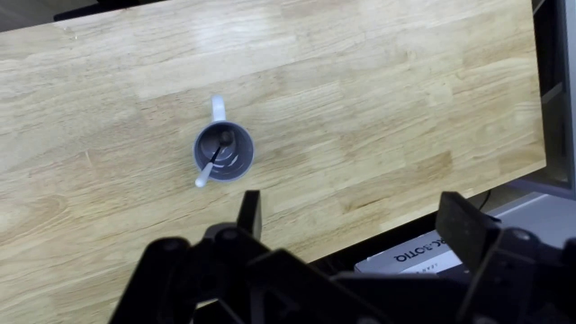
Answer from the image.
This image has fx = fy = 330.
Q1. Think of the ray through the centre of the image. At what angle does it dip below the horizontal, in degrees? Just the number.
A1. 72

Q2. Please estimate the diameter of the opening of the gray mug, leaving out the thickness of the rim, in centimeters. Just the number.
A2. 7

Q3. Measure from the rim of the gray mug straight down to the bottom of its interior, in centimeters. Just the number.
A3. 11

